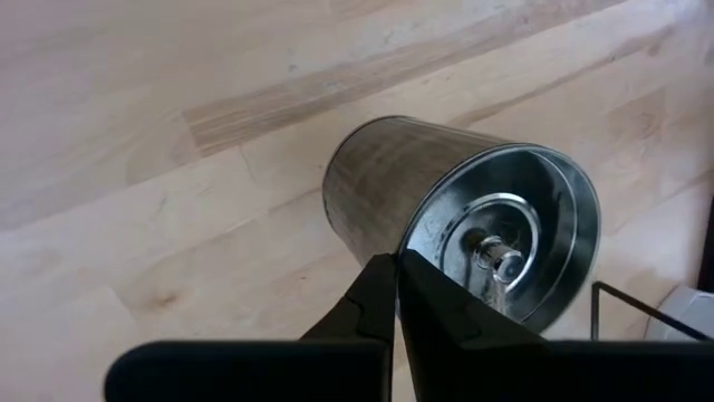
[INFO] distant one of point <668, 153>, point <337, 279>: Point <668, 153>.
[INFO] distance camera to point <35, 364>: 0.20 m.
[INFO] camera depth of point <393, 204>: 0.12 m.
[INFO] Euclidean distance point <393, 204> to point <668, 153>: 0.47 m.
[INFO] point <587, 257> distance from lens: 0.13 m.
